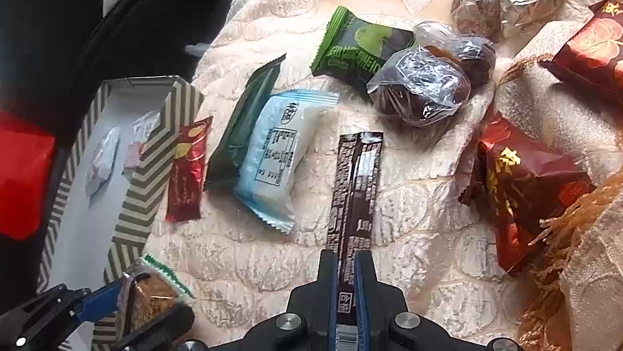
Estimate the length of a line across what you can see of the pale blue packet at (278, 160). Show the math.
True span ≈ 8.0 cm
Edge pixels: (259, 216), (304, 90)
Span in pixels = √((304 - 259)² + (216 - 90)²) = 134 px
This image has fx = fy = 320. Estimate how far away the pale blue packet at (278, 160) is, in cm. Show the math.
Depth = focal length × true span / span in pixels = 320 × 8.0 / 134 = 19.1 cm
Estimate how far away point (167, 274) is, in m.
0.168
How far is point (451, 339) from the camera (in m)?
0.073
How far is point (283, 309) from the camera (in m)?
0.159
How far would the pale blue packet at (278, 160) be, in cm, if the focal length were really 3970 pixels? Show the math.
Depth = focal length × true span / span in pixels = 3970 × 8.0 / 134 = 237.0 cm
